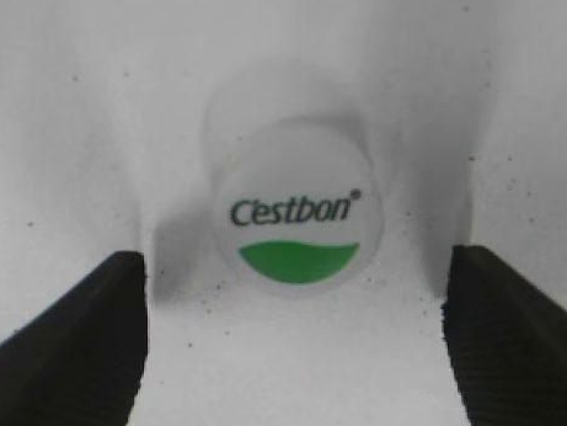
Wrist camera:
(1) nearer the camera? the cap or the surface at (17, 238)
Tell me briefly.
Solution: Looks like the cap.
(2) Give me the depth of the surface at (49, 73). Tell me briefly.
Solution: Close to 0.106 m.
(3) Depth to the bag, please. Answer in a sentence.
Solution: This photo doesn't show any bag.
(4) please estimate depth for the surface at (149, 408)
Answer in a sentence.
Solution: I'd estimate 0.135 m.
